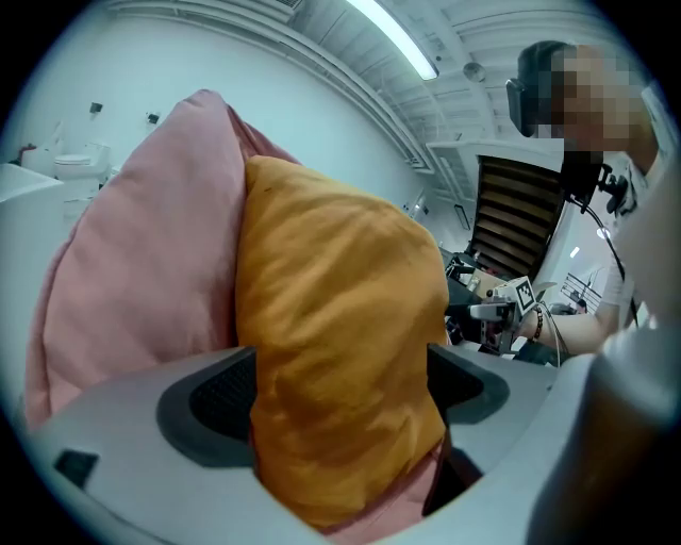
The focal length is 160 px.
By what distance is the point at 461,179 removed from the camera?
7.533 feet

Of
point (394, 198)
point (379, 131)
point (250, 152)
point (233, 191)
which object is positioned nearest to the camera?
point (233, 191)

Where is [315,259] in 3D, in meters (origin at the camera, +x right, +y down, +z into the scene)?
(-0.022, -0.009, 0.127)

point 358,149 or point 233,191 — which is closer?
point 233,191

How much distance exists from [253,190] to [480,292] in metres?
1.718

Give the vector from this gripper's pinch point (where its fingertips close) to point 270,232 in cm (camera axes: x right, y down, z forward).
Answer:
(-6.8, -8.5, 1.6)

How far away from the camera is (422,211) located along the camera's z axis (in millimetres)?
3427

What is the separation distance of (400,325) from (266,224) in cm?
15.4

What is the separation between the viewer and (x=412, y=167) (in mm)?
2713

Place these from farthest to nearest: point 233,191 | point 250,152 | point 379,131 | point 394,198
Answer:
point 394,198 → point 379,131 → point 250,152 → point 233,191

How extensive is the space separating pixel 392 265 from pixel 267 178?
15.7cm

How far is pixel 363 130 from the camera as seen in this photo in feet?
6.625

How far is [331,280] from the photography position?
127 mm

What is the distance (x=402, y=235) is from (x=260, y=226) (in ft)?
0.513

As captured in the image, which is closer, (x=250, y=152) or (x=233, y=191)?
(x=233, y=191)

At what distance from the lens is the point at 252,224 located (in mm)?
130

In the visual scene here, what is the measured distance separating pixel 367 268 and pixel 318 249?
0.049 metres

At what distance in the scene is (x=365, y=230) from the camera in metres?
0.151

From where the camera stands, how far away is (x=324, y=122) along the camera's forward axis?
1.754 metres

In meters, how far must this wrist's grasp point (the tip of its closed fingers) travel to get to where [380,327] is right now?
0.036

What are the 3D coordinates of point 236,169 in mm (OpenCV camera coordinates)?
(-103, -99, 125)

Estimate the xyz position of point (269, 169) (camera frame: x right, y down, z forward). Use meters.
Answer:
(-0.076, -0.106, 0.143)

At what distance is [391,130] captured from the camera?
6.582 feet

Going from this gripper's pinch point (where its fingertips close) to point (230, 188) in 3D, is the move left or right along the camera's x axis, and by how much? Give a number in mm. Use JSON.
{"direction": "left", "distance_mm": 106}

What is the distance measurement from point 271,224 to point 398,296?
0.450 ft

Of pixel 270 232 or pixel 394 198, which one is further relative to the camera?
pixel 394 198
